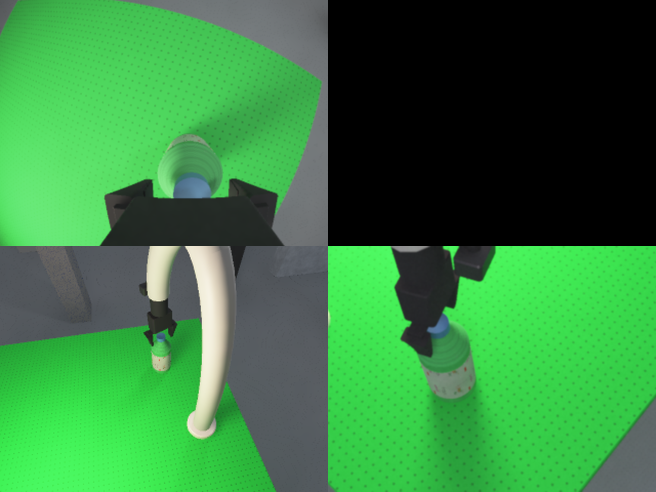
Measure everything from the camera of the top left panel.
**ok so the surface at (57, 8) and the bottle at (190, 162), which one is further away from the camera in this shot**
surface at (57, 8)

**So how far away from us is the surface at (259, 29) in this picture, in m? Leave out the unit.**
0.834

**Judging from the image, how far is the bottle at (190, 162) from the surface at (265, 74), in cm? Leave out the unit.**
23.0

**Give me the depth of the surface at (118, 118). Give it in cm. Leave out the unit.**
30.0

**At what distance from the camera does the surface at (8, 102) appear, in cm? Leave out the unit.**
34.4

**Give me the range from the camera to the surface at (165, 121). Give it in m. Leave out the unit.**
0.289

